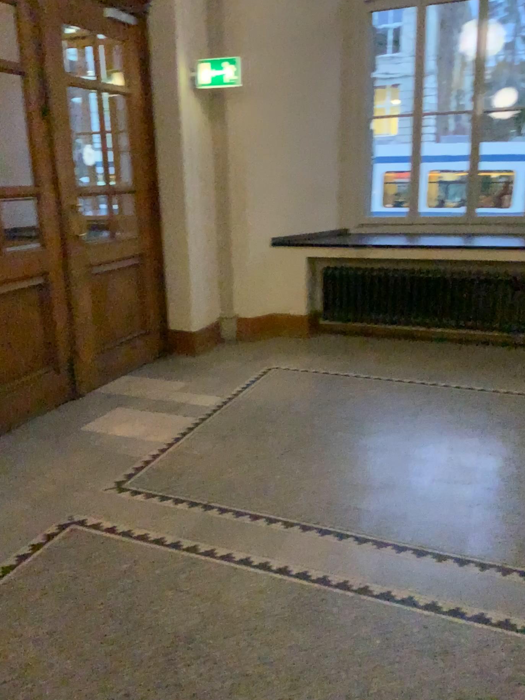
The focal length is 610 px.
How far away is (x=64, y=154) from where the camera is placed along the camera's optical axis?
13.0ft

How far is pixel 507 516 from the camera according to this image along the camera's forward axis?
2.71m

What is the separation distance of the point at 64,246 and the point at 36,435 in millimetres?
1278

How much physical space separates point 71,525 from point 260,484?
91 centimetres

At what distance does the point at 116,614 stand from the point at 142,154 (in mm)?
3630

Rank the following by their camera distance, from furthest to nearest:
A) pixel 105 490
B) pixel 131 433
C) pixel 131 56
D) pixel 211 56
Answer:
pixel 211 56
pixel 131 56
pixel 131 433
pixel 105 490

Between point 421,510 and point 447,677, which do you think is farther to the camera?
point 421,510

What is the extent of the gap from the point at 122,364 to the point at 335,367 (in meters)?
1.67

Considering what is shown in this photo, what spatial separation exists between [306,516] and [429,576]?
24.4 inches

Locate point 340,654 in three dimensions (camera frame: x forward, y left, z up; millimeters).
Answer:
(1946, -249, -968)

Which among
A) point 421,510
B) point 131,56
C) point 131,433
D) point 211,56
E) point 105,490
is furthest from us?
point 211,56

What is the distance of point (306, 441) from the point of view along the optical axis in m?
3.49

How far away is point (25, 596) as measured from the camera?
7.33 ft

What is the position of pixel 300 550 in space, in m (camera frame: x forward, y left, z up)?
(2.48, -0.15, -0.82)

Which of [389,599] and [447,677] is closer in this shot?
[447,677]

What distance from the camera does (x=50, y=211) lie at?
12.8ft

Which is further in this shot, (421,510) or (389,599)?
(421,510)

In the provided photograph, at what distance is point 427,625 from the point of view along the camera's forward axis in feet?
6.76

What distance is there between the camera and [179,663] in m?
1.92

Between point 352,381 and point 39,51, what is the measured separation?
2979 millimetres

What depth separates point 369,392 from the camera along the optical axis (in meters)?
4.23

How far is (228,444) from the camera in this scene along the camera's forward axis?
3.48 m

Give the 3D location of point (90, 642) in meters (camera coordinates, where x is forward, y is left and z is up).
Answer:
(2.01, 0.56, -0.96)
